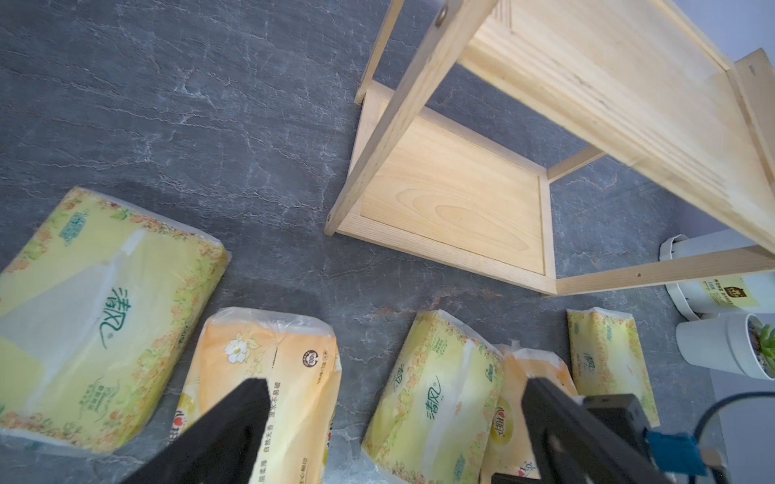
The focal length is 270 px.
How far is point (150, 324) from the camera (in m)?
0.166
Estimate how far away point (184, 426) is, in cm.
16.8
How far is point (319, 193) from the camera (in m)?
0.281
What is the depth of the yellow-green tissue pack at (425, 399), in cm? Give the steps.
Real span: about 10.2 cm
Edges: (387, 384), (490, 426)
Span in the image = sqrt((490 - 387)^2 + (426 - 384)^2) = 111 px
Depth = focal length * real span / span in the image = 270 * 10.2 / 111 = 24.8 cm
